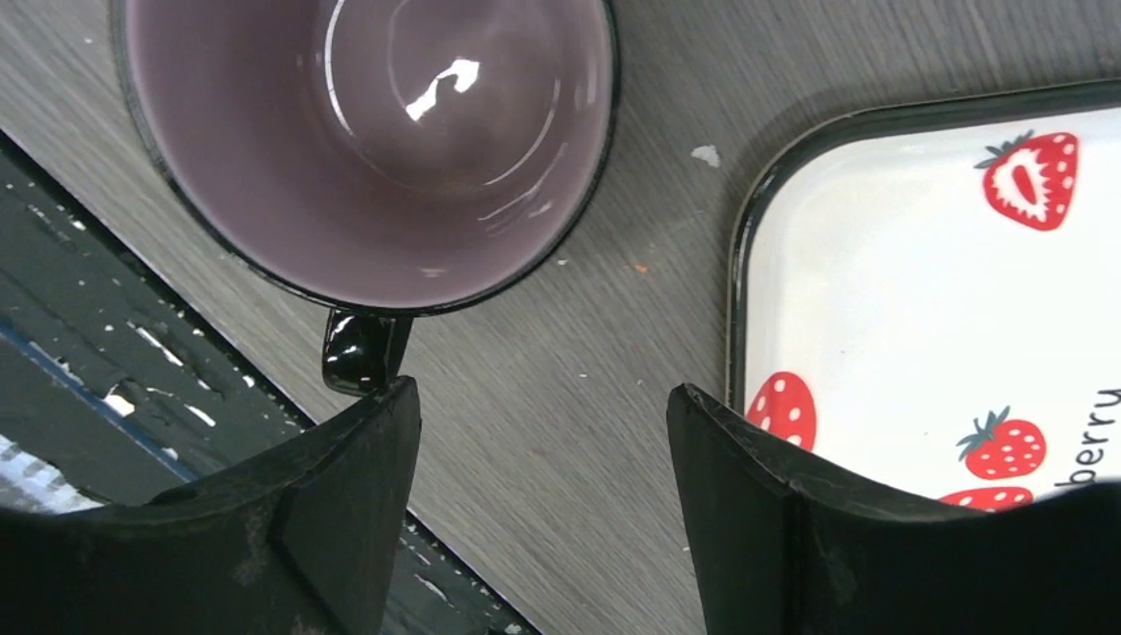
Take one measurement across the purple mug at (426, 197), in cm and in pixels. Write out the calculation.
True size ≈ 7.7 cm
Opposite edges: (180, 197), (588, 197)
Size in pixels = 588 - 180 = 408 px
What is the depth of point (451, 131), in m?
0.190
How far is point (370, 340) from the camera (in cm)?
14.2
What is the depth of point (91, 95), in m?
0.188
